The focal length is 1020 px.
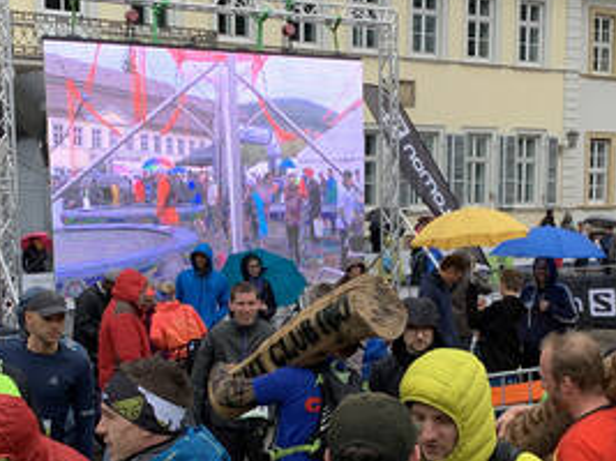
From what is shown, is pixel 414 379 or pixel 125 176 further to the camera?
pixel 125 176

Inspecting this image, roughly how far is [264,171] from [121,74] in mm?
2901

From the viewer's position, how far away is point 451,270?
28.7 feet

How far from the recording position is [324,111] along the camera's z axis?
644 inches

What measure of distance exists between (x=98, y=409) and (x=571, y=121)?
2471 centimetres

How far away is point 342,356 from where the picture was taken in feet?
14.8

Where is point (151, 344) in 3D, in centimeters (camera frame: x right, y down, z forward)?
(-128, 93, 824)

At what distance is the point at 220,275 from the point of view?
10497mm

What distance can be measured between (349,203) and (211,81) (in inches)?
132

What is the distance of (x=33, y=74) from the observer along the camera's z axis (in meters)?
14.3

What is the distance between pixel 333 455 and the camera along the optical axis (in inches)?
85.9

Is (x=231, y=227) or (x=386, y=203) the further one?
(x=386, y=203)

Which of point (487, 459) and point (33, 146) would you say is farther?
point (33, 146)

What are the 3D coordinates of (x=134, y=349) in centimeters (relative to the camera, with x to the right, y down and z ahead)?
(-133, 91, 777)

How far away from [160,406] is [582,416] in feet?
4.76

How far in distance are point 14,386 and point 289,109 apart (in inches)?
471

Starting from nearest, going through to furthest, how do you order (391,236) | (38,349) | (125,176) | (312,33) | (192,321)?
(38,349)
(192,321)
(125,176)
(391,236)
(312,33)

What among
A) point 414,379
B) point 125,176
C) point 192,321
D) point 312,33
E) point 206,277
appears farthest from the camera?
point 312,33

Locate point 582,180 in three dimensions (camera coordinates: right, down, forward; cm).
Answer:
(793, -141, 2974)

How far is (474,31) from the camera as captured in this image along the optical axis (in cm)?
2734

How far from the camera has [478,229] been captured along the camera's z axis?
1218cm

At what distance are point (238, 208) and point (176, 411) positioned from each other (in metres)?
12.8

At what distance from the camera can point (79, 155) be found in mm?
13597
